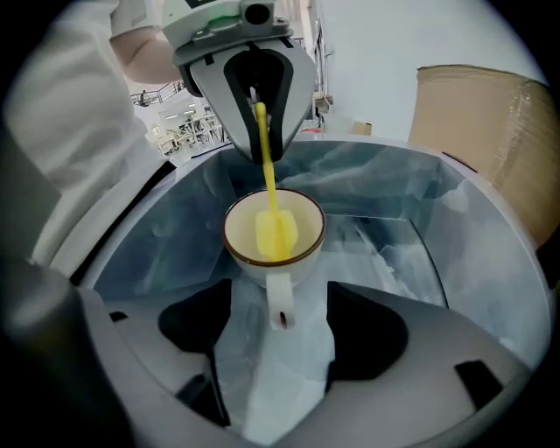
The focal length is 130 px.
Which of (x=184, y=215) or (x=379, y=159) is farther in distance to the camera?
(x=379, y=159)

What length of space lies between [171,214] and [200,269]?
78 mm

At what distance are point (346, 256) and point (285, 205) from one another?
0.130m

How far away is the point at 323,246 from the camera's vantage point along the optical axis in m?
0.189

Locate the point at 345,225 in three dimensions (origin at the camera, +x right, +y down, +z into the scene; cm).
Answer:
(11.2, 0.9, 21.2)

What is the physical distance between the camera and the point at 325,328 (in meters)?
0.113

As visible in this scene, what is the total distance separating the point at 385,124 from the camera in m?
0.405

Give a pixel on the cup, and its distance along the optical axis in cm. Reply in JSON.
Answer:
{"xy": [307, 215], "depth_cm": 9.6}

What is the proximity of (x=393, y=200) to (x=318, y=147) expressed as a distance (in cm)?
16.0

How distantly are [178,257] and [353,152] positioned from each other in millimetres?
238

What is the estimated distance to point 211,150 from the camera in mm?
179

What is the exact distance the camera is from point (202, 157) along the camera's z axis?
0.158m

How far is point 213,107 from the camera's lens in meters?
0.066

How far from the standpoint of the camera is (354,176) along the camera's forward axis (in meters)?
0.170

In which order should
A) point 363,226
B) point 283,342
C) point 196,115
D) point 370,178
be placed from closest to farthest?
1. point 283,342
2. point 370,178
3. point 363,226
4. point 196,115

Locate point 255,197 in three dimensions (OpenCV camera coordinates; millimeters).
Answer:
(-20, -18, 105)

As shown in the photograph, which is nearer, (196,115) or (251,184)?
(251,184)

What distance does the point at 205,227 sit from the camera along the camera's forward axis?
0.501 ft
